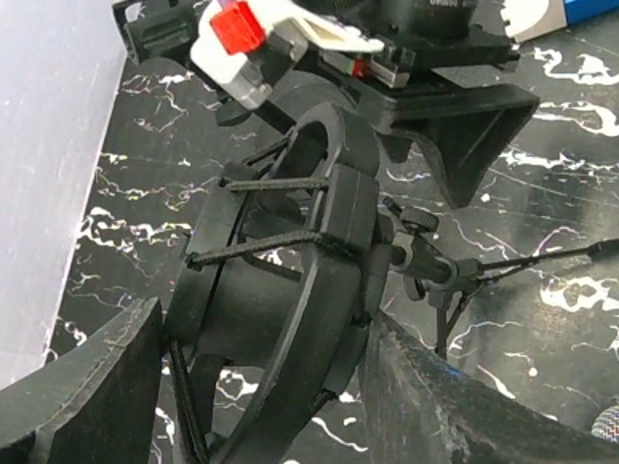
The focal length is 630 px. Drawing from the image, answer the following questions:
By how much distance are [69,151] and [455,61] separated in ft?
1.691

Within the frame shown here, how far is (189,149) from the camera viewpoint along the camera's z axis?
659mm

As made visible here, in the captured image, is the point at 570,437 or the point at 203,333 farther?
the point at 203,333

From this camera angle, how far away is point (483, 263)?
1.616ft

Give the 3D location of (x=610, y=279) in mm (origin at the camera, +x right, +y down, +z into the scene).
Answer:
(211, 33, 452)

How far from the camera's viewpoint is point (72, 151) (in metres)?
0.695

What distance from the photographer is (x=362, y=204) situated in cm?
12.8

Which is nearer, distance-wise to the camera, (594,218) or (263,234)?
(263,234)

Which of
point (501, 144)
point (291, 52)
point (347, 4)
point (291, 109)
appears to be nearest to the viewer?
point (291, 52)

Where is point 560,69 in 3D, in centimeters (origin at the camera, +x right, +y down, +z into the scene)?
(19.3, -12.5, 49.8)

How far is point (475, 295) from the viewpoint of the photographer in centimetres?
48.9

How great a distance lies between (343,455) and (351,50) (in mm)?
350

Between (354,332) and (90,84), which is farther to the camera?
(90,84)

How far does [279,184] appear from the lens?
0.455 ft

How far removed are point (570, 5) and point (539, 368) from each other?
268mm

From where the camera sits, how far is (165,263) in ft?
2.111

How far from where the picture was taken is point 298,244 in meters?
0.127

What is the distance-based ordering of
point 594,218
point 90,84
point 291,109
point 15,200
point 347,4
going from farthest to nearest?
point 90,84 → point 15,200 → point 291,109 → point 594,218 → point 347,4

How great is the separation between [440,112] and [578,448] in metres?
0.245

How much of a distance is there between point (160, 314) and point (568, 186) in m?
0.408

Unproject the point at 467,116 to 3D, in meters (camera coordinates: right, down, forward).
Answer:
(0.079, -0.058, 0.320)

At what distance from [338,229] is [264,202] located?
28 mm

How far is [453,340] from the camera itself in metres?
0.493
